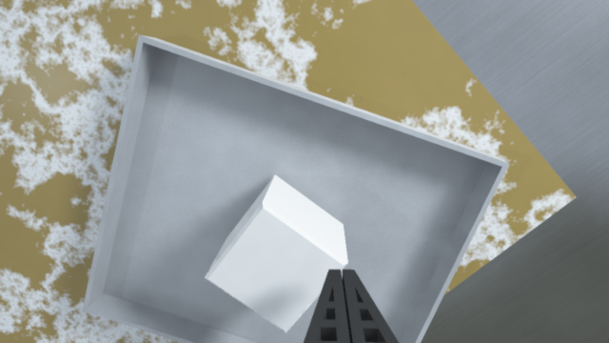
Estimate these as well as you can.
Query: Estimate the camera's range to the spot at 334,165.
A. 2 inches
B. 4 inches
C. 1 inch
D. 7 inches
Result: D
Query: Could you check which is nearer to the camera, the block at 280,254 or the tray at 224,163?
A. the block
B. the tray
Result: A
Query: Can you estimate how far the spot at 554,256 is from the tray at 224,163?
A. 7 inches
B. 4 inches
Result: A
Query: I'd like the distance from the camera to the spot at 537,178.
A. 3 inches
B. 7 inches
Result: B
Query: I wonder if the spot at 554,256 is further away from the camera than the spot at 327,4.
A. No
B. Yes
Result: B
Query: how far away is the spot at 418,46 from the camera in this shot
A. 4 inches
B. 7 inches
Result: B
